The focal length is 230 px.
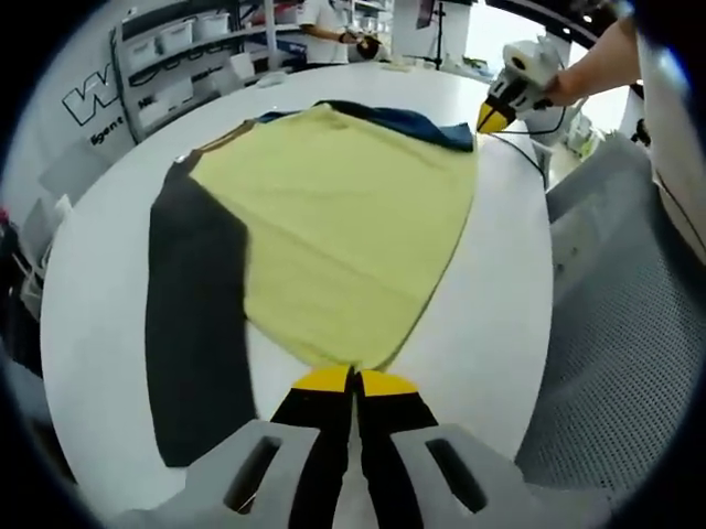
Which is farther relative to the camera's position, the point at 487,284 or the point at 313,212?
the point at 313,212

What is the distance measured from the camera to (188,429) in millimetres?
91

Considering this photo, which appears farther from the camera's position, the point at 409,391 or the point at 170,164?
the point at 170,164

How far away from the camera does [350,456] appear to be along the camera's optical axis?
9.5 cm

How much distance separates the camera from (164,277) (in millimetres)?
156

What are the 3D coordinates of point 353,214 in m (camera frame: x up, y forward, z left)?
(0.044, 0.201, 0.003)

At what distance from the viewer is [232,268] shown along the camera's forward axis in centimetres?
16.3

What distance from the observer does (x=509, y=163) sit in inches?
11.26

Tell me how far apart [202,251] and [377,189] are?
176 millimetres

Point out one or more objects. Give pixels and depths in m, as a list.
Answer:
- round white table (496,331): 0.137 m
- dark grey sleeve (193,320): 0.137 m

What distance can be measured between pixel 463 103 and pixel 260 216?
0.680 meters

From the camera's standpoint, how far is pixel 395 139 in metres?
0.300

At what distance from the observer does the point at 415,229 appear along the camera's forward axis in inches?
7.53

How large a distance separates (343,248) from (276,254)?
0.053 metres

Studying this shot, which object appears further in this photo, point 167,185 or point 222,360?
point 167,185

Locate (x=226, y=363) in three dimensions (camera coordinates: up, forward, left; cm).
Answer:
(-6.2, 12.2, 8.3)

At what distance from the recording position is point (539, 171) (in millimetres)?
288

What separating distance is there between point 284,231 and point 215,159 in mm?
220
